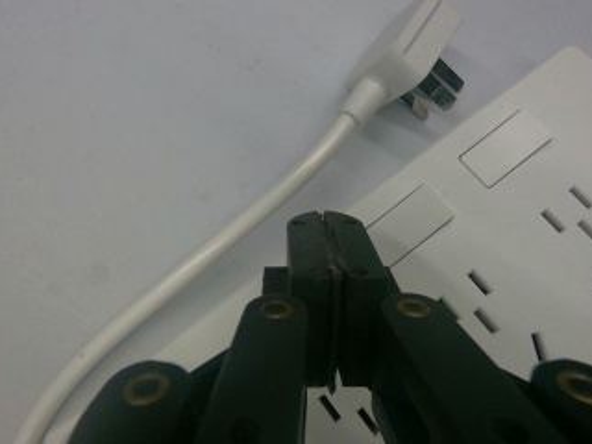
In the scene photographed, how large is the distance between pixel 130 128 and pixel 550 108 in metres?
0.156

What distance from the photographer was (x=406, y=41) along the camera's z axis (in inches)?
5.18

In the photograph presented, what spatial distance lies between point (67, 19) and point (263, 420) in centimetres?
20.3

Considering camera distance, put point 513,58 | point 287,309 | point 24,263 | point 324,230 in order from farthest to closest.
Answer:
point 513,58 → point 24,263 → point 324,230 → point 287,309

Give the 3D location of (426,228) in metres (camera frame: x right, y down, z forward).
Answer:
(0.040, 0.002, 0.125)

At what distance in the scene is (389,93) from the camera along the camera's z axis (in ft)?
0.470

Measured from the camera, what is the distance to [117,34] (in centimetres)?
17.8

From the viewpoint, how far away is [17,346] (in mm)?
141

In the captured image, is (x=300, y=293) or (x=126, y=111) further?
(x=126, y=111)

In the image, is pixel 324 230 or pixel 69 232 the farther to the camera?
pixel 69 232

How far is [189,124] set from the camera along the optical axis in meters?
0.165

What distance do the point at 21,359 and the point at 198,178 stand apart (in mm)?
91

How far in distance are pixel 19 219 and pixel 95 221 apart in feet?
0.101

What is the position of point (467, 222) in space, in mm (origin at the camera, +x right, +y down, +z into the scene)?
(53, 0, 125)

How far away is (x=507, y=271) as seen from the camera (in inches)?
4.78

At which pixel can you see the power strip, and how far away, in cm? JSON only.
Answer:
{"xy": [542, 241], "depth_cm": 12.4}

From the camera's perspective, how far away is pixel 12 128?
16.6 cm

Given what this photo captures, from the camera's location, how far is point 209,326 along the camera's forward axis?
118 millimetres
